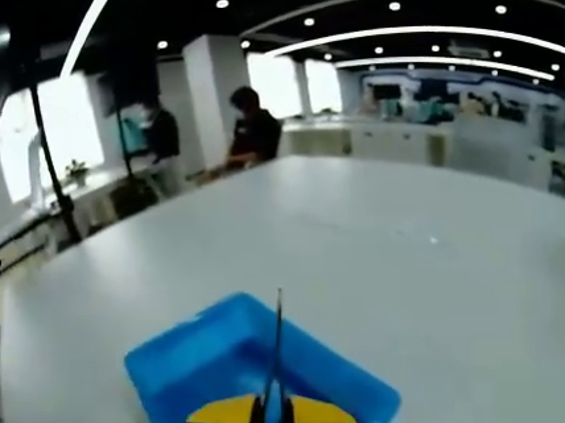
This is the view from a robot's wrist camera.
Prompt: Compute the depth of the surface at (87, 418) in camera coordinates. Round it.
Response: around 16 cm

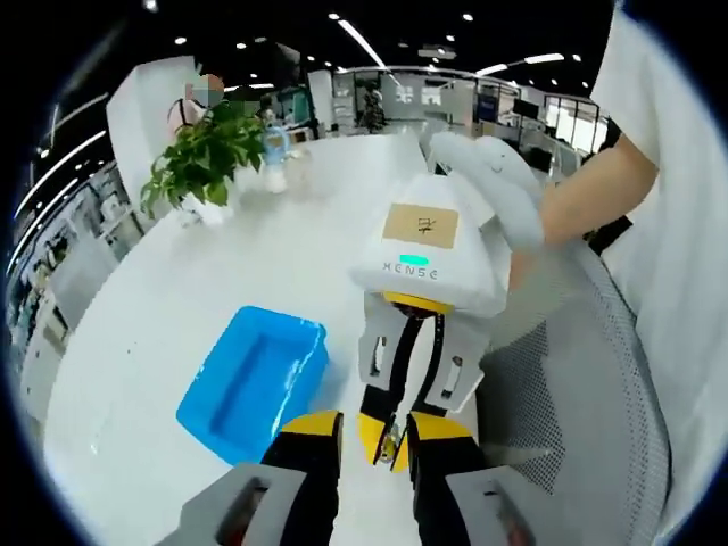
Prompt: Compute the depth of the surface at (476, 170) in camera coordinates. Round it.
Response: around 7 cm

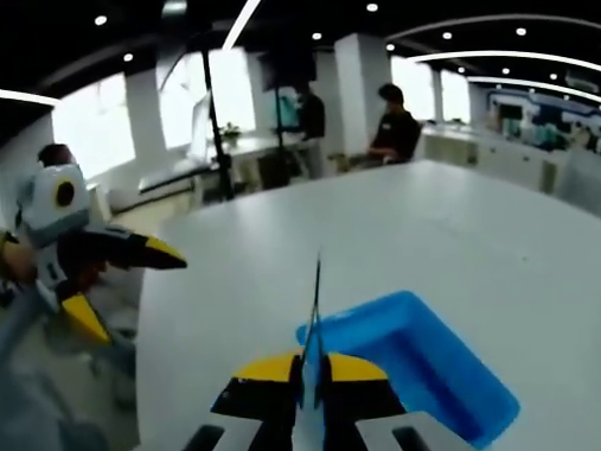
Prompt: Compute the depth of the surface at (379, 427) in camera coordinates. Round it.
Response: around 5 cm

